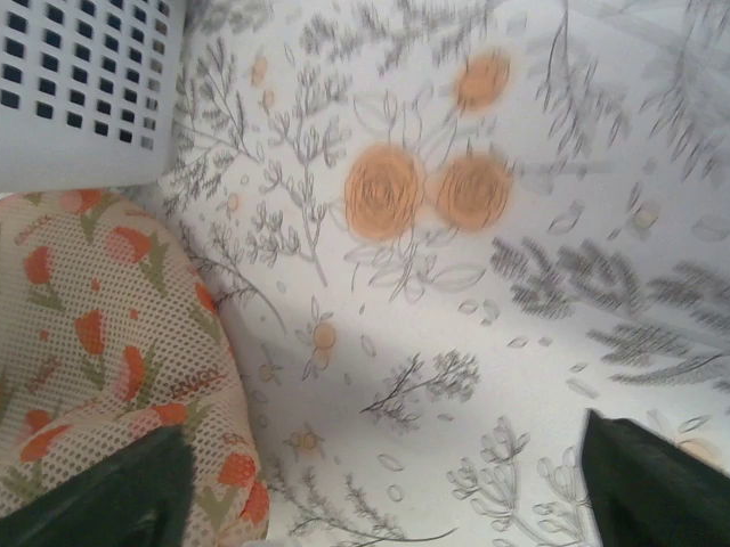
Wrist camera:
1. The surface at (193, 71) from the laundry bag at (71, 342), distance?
~164 mm
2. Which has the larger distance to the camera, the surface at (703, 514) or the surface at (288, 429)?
the surface at (288, 429)
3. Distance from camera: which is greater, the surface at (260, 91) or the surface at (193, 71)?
the surface at (193, 71)
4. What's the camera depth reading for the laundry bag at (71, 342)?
~237 mm
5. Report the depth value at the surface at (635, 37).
~140 mm
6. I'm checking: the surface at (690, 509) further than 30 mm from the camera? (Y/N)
Y
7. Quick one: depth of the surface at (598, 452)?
~95 mm
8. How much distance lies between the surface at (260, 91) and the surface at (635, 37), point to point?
~172 mm
